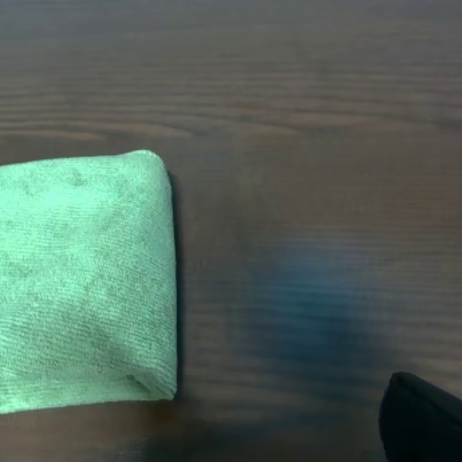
claw tip to the green cloth at pixel (19, 283) distance: 119 millimeters
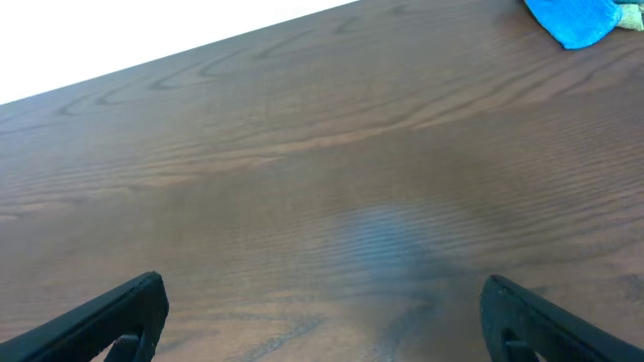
claw tip to the fleecy cloth at pixel (578, 20) distance: 443 millimeters
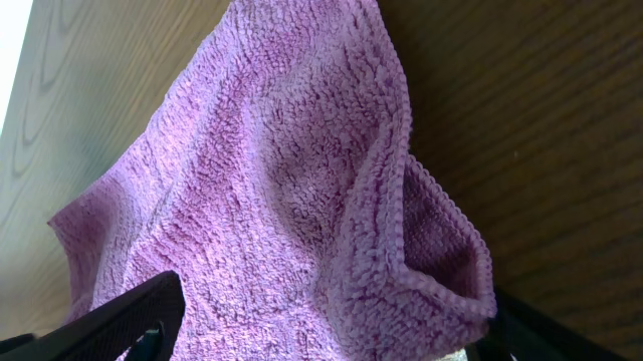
claw tip to the fleecy cloth at pixel (268, 196) distance: 50 millimeters
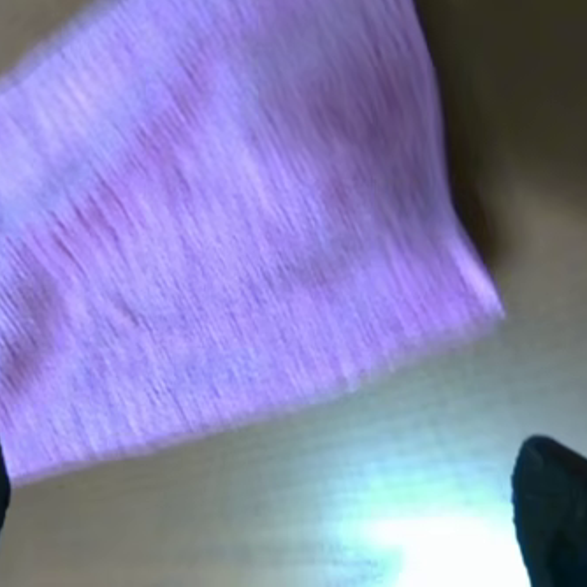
claw tip to the purple cloth at pixel (155, 245) distance: 139 millimeters
